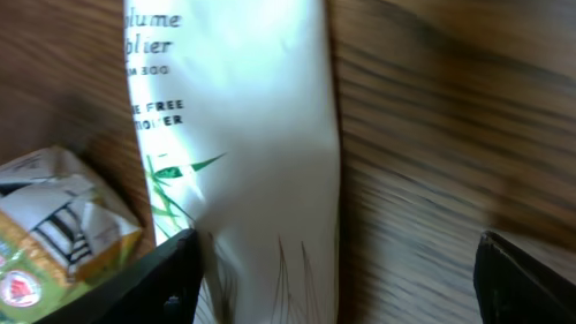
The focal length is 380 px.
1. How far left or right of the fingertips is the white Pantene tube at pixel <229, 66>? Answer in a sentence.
Laterally, the white Pantene tube at pixel <229, 66> lies away from the gripper tips by 2.9 cm left.
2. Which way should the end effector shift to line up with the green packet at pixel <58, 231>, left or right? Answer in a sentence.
To bring the tool in line with the green packet at pixel <58, 231>, nudge it left.
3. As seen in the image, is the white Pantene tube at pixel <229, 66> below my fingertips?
No.
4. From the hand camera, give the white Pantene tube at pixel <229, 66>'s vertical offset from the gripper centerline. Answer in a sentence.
Viewed through the wrist-mounted camera, the white Pantene tube at pixel <229, 66> is displaced vertically from the gripper's boresight by 4.2 cm up.
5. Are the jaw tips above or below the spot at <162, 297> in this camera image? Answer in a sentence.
The jaw tips appear above the spot at <162, 297> in the camera image.
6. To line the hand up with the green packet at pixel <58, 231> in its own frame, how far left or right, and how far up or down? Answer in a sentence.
The alignment correction needed for the green packet at pixel <58, 231> in the gripper's frame is 9.9 cm left and 2.0 cm down.
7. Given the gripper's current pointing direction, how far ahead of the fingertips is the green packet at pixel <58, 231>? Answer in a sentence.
The green packet at pixel <58, 231> lies ahead of the gripper tips, along the gripper axis, by 2.9 cm.
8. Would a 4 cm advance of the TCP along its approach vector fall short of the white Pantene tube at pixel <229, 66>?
No.
